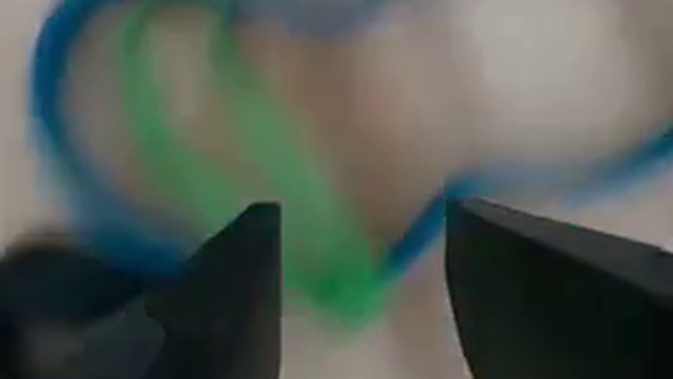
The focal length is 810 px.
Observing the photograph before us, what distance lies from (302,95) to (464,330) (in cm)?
7.1

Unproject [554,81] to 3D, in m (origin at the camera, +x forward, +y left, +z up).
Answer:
(0.160, -0.043, 0.022)

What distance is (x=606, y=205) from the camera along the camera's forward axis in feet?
0.536

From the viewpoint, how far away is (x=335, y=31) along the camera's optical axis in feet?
0.519

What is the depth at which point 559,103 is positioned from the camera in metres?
0.161

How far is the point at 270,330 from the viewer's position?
0.087m

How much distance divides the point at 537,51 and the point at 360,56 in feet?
0.115

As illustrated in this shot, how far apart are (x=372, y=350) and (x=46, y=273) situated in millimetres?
66

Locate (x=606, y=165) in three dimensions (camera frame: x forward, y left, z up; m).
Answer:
(0.163, -0.053, 0.005)

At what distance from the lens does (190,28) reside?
6.18 inches

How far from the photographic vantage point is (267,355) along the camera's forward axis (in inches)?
3.41

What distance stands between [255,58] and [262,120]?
0.041ft

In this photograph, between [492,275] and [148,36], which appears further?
[148,36]

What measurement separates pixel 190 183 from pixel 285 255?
24mm

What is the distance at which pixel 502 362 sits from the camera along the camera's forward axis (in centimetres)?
9.0

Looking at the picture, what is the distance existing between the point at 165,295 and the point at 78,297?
0.270 ft

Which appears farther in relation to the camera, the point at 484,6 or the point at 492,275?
the point at 484,6

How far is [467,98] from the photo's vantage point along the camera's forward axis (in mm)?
160

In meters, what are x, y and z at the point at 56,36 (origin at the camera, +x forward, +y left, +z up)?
(0.150, 0.054, 0.029)

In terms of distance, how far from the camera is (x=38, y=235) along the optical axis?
0.532 ft

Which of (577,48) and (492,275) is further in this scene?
(577,48)
